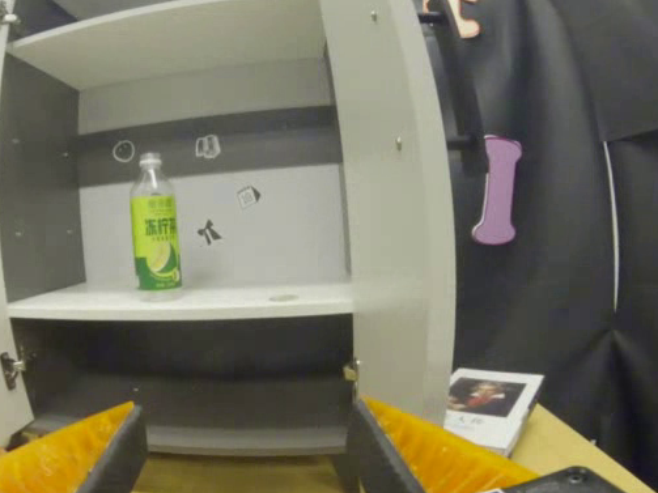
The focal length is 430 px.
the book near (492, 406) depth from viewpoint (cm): 51.6
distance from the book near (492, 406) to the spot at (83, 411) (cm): 60.9
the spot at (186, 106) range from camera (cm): 64.8
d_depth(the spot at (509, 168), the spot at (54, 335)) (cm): 35.0
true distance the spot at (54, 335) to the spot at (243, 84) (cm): 56.8
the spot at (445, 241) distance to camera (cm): 19.4
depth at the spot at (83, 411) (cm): 51.9
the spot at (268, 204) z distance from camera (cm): 67.3
